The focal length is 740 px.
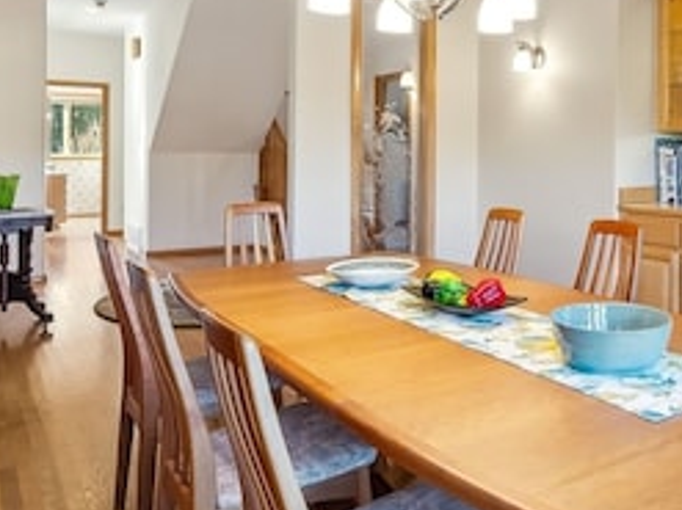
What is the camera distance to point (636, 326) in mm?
1623

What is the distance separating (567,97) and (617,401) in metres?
2.94

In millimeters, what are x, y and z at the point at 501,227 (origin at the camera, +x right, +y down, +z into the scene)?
(711, -120, 3234)

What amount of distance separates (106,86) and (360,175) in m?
6.07

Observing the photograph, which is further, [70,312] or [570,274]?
[70,312]

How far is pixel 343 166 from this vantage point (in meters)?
4.45

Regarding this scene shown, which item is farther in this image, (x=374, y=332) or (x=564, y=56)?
(x=564, y=56)

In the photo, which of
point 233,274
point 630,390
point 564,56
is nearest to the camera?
point 630,390

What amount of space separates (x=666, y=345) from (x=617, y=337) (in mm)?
275

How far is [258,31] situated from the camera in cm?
709

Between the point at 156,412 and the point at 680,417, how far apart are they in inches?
61.8

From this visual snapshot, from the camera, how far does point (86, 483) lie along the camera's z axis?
3.15m

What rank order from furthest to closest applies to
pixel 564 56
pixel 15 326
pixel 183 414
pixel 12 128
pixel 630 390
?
pixel 12 128
pixel 15 326
pixel 564 56
pixel 183 414
pixel 630 390

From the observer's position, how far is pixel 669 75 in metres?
3.59

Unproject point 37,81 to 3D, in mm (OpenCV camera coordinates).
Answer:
(-2340, -1472, 6814)

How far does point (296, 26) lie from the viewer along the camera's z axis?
167 inches

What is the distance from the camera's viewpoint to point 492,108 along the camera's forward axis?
459 centimetres

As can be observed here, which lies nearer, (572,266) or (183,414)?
(183,414)

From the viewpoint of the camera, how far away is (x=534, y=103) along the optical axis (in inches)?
166

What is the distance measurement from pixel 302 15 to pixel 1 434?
240 cm

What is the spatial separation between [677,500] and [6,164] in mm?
6711

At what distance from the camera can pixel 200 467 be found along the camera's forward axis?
1.86m

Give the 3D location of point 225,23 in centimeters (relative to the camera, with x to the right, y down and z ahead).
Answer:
(-97, -209, 692)
